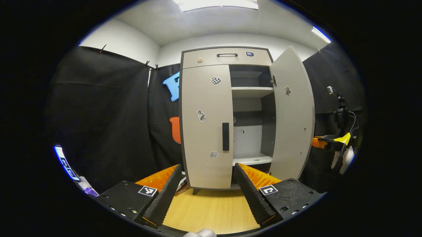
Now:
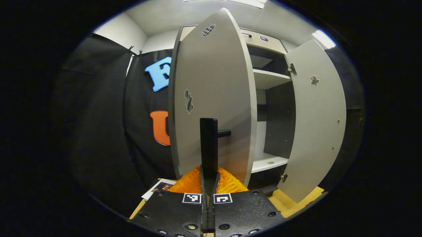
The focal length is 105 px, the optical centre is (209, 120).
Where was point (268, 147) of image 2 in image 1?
[263, 148]
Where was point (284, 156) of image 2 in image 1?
[271, 155]
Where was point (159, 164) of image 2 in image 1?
[175, 158]
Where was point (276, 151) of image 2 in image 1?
[267, 152]
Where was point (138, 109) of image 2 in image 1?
[160, 115]
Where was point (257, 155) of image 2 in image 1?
[251, 154]
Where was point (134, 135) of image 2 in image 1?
[156, 135]
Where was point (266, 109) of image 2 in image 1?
[261, 114]
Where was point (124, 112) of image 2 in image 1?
[148, 117]
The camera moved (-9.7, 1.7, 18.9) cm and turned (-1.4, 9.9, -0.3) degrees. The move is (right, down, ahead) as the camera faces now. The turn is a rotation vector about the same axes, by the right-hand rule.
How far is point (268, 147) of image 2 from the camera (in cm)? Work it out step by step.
Same point in image 1: (263, 148)
Lens distortion: too large to triangulate
Estimated depth ≈ 53.0 cm
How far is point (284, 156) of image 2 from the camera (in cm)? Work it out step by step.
Same point in image 1: (271, 155)
Lens distortion: too large to triangulate
Estimated depth ≈ 37.8 cm
